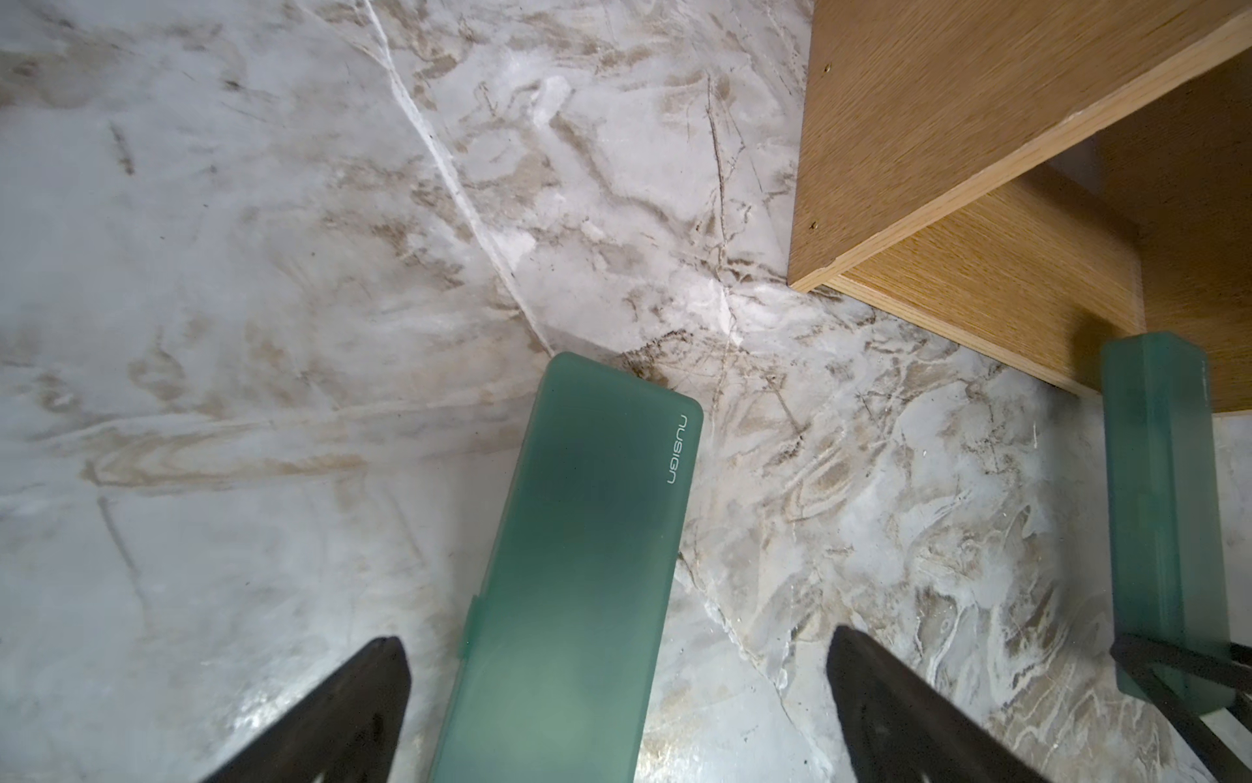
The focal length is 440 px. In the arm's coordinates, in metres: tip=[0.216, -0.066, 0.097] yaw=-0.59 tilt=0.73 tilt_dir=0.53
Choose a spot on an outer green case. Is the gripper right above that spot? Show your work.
Outer green case: pixel (567, 610)
Going straight down, the gripper lands at: (554, 593)
Offset right in the picture: about 0.005 m
Offset up in the picture: about -0.006 m
Picture right, in the arm's axes = (cos(yaw), sin(yaw)) = (cos(-0.59), sin(-0.59)) = (0.831, -0.556)
Picture up, in the arm's axes = (-sin(yaw), cos(yaw)) = (0.556, 0.831)
Move = offset right * picture right + offset up * picture up = 0.005 * (0.831, -0.556) + (-0.006) * (0.556, 0.831) = (0.001, -0.008) m
Target = tip + move = (0.216, -0.066) + (0.001, -0.008) = (0.217, -0.074) m
Distance to move = sqrt(0.001^2 + (-0.008)^2) = 0.008 m
Lined up (within 0.02 m)? 0.008 < 0.02, so yes
